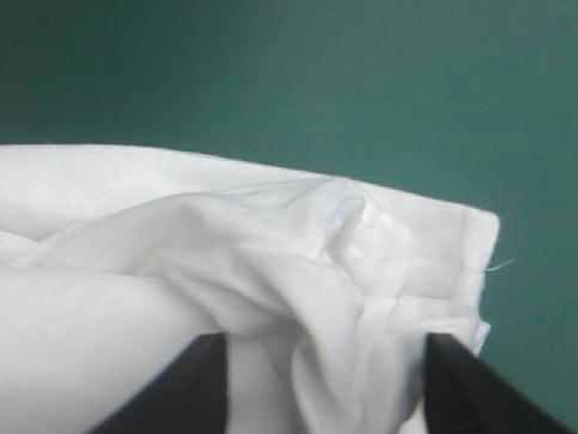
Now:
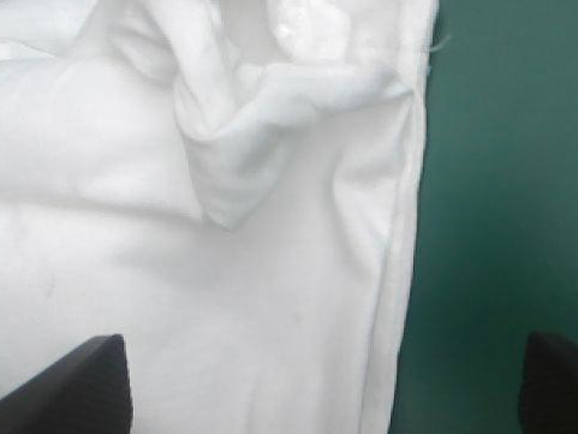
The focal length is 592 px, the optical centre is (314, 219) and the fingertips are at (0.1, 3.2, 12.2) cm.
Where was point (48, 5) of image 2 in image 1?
[14, 171]
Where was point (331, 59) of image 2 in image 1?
[397, 279]
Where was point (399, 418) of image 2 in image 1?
out of view
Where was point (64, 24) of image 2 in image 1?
[40, 199]
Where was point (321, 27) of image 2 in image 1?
[389, 247]
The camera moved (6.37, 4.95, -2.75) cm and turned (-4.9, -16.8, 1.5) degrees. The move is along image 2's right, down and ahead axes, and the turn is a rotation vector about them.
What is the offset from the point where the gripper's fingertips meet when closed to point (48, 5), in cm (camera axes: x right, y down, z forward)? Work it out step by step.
Same point in image 1: (14, 171)
Lens distortion: small
Corrected for the turn = (14, 171) rotated by (4.9, 16.8, -1.5) degrees = (205, 131)
Parallax in x = 205 - 48 = 157 px
Pixels from centre = 205 - 314 = -109 px
Depth = (focal length * move right - pixels from centre * move ahead) / parallax = (592 * 6.37 - (-109) * (-2.75)) / 157 = (3771.04 - 299.75) / 157 = 3471.29 / 157 = 22.1 cm
Right of the camera: about -9.8 cm
Down from the camera: about -7.9 cm
From the fingertips = (right, down, depth) - fingertips = (-9.8, -7.9, 22.1) - (0.1, 3.2, 12.2) = (-9.9, -11.1, 9.9) cm
If I closed now, would that point be between the fingertips? no
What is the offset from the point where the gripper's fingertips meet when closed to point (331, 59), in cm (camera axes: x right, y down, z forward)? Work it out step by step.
Same point in image 1: (397, 279)
Lens distortion: small
Corrected for the turn = (397, 279) rotated by (4.9, 16.8, -1.5) degrees = (587, 226)
Parallax in x = 587 - 331 = 256 px
Pixels from centre = 587 - 314 = 273 px
Depth = (focal length * move right - pixels from centre * move ahead) / parallax = (592 * 6.37 - 273 * (-2.75)) / 256 = (3771.04 - (-750.75)) / 256 = 4521.79 / 256 = 17.7 cm
Right of the camera = (x - centre x) * depth / focal length = (331 - 314) * 17.7 / 592 = 0.5 cm
Down from the camera = (y - centre y) * depth / focal length = (59 - 219) * 17.7 / 592 = -4.8 cm
From the fingertips = (right, down, depth) - fingertips = (0.5, -4.8, 17.7) - (0.1, 3.2, 12.2) = (0.4, -8.0, 5.5) cm
If I closed now, would that point be between the fingertips? no
